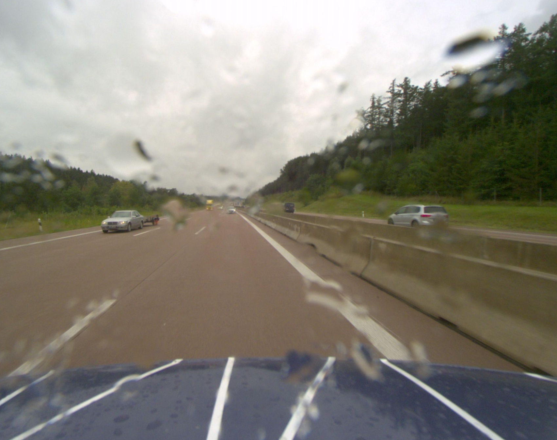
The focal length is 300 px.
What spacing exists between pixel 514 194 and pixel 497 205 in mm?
4191

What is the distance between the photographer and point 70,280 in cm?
645

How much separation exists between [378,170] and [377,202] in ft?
77.1

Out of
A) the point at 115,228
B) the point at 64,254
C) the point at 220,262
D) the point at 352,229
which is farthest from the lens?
the point at 115,228

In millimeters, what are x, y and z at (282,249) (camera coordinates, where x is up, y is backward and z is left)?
(-1068, -11094, -21)

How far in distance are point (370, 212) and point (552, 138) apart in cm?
2524

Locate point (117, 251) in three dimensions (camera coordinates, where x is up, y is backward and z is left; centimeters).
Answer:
(-124, -1081, 638)

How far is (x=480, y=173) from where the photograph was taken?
4678 cm

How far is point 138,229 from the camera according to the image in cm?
2052

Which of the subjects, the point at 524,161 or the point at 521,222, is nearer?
the point at 521,222

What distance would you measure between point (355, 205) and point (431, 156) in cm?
1733

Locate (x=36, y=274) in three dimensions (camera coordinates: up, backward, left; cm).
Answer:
(-145, -694, 640)

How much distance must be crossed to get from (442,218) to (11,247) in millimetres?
21701

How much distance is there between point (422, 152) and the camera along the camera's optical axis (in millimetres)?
77034

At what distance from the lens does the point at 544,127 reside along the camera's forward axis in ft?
145

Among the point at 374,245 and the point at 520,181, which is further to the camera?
the point at 520,181

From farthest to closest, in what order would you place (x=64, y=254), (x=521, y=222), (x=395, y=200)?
1. (x=395, y=200)
2. (x=521, y=222)
3. (x=64, y=254)

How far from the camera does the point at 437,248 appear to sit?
794cm

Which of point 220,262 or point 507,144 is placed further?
point 507,144

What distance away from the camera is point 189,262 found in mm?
8701

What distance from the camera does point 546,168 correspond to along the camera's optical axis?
40240 mm

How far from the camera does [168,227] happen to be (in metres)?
22.6

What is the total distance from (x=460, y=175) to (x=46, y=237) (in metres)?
55.5
